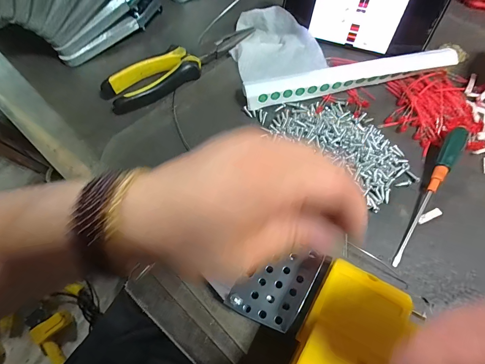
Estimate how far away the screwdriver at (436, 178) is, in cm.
24.3
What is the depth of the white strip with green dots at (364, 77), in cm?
29.9
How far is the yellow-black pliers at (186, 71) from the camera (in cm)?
31.6
